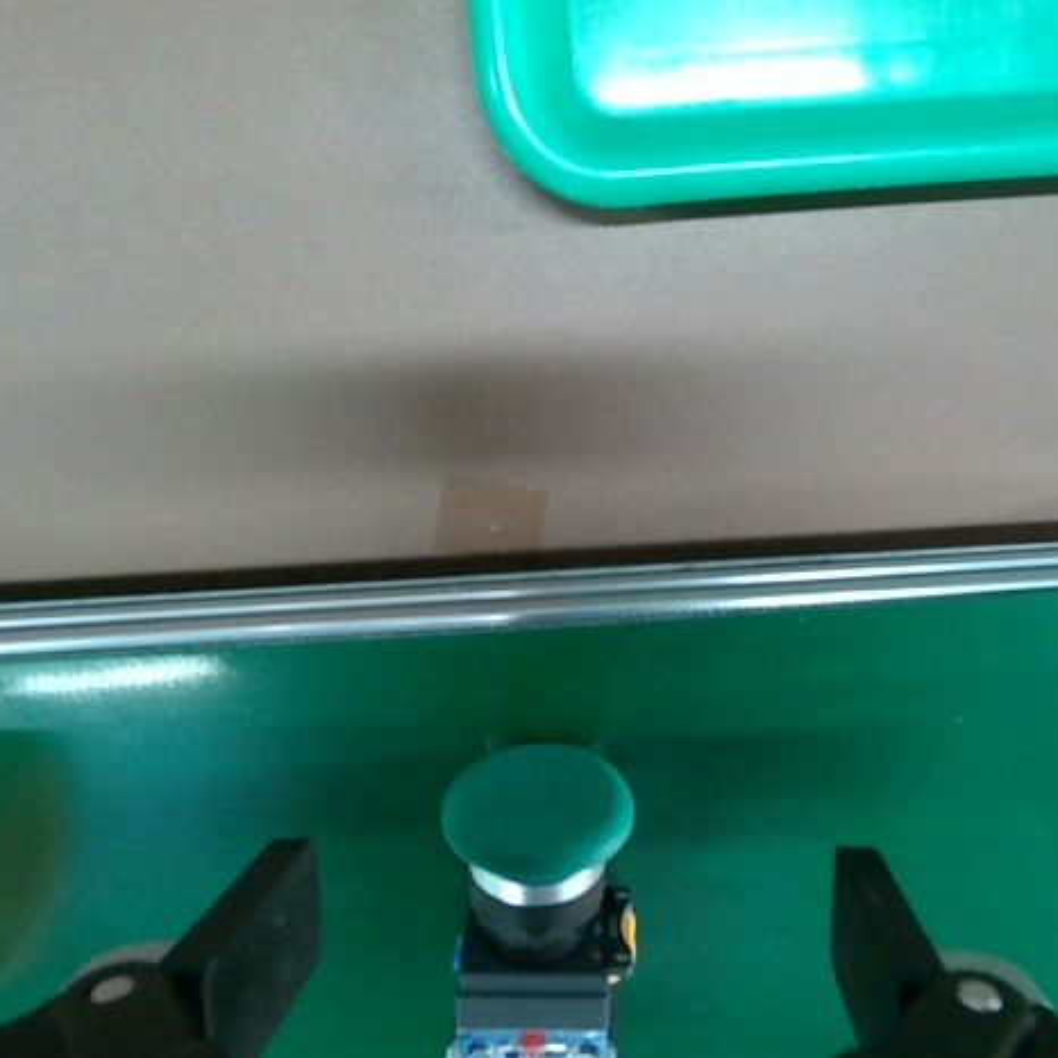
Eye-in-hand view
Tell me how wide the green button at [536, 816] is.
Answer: approx. 4.0 centimetres
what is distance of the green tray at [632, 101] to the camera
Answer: approx. 21.7 centimetres
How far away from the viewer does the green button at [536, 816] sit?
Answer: approx. 18.5 centimetres
